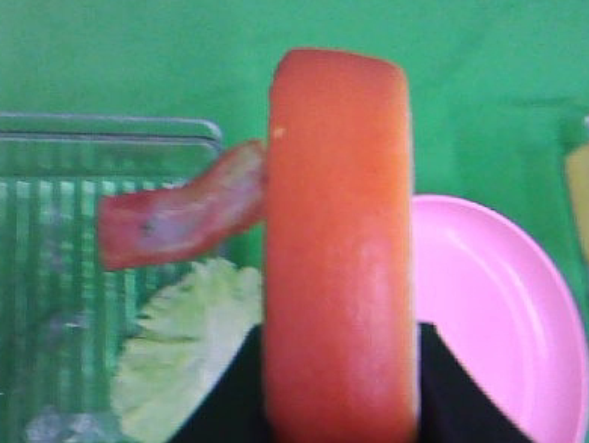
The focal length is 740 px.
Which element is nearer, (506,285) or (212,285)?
(212,285)

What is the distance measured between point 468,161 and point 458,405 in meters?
0.444

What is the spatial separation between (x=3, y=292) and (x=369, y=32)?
0.285 meters

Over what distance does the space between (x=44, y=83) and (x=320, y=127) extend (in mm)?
359

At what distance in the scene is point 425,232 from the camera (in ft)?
1.557

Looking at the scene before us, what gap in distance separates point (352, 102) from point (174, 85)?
0.365 metres

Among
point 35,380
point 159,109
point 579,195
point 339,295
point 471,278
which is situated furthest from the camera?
point 579,195

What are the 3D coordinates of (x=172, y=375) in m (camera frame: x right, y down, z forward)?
(-0.062, 0.079, 0.393)

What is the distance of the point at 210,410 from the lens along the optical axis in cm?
9.2

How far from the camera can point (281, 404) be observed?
0.088m

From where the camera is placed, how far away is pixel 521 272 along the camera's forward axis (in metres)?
0.489

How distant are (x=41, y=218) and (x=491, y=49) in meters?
0.343

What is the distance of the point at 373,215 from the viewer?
0.297ft

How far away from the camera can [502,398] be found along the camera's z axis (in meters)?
0.473

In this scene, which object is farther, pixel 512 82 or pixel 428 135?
pixel 512 82

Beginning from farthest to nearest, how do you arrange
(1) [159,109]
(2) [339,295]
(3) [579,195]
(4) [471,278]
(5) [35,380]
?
(3) [579,195] → (4) [471,278] → (1) [159,109] → (5) [35,380] → (2) [339,295]

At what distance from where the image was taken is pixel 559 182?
1.786 feet

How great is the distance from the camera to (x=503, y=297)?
0.485 m

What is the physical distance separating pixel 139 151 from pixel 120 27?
0.295 feet

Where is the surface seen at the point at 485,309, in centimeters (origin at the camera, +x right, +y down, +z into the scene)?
(12.3, 5.6, 47.9)

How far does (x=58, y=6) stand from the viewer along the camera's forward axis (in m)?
0.431

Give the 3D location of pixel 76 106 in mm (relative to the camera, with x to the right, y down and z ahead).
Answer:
(-121, -64, 421)

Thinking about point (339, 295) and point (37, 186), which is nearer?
point (339, 295)
